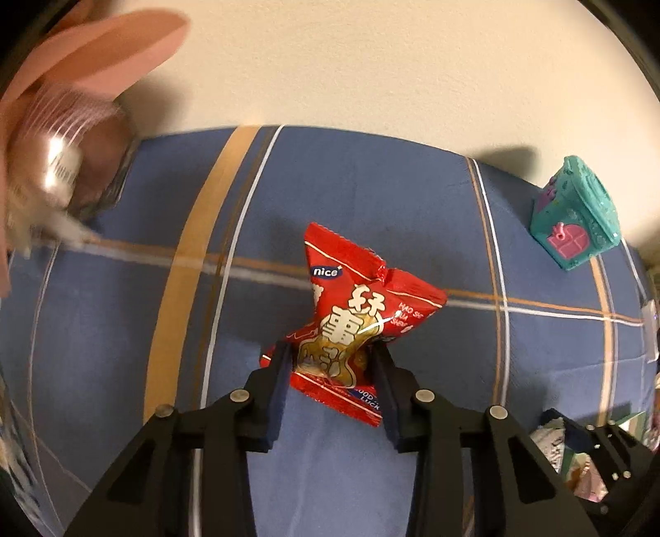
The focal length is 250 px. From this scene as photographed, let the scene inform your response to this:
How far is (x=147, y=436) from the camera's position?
0.051m

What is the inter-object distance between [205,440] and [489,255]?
21.2cm

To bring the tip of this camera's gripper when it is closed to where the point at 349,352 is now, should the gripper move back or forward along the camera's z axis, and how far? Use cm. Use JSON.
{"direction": "back", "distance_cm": 2.6}

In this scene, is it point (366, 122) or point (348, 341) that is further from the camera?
point (366, 122)

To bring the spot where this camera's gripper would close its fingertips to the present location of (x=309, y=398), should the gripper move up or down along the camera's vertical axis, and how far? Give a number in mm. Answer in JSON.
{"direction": "down", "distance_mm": 31}

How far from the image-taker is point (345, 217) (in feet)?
0.579

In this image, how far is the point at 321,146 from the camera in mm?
202

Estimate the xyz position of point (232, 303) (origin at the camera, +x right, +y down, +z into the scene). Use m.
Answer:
(-0.061, 0.012, 0.151)

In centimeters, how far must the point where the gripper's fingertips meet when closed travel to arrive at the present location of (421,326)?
6.4

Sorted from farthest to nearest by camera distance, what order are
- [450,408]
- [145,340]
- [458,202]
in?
1. [458,202]
2. [145,340]
3. [450,408]

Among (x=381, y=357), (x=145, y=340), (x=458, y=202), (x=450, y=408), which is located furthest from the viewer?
(x=458, y=202)

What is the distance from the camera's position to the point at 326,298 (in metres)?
0.102

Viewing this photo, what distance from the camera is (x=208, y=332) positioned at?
0.144 metres

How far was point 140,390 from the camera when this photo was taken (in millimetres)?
126

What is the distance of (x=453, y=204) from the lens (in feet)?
0.618

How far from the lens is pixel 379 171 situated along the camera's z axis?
194 mm

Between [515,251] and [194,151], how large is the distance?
31.2 cm

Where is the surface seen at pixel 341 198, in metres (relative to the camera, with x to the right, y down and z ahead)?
(0.010, -0.063, 0.182)

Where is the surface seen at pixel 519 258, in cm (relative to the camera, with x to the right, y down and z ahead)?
(16.7, -2.2, 17.6)

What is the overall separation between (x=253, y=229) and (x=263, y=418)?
5.25 inches

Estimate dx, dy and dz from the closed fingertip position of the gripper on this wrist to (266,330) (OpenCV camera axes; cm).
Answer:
(-3.7, -0.7, 1.7)

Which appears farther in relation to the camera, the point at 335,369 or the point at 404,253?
the point at 404,253

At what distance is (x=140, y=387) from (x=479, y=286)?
0.832ft

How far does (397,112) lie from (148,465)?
27.8 cm

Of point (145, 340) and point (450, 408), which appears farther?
point (145, 340)

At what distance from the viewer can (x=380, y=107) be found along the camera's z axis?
0.611ft

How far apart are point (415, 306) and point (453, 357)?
0.073m
